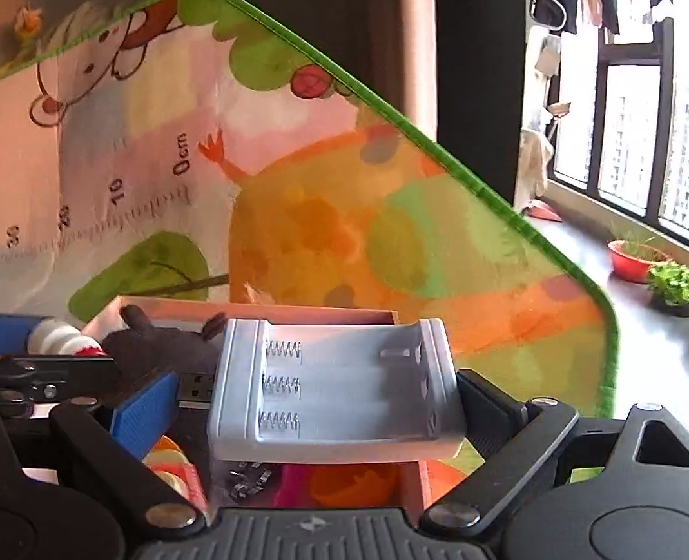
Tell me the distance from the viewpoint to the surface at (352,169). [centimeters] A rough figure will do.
About 42 cm.

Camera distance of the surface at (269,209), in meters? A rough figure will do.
The surface at (269,209) sits about 0.43 m away.

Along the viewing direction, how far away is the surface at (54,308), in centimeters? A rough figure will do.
I'd estimate 42 cm.

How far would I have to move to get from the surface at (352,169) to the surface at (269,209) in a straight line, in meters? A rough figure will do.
Approximately 0.08 m.

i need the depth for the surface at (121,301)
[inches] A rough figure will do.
About 12 in from the camera.

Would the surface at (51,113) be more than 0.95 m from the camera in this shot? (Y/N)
N

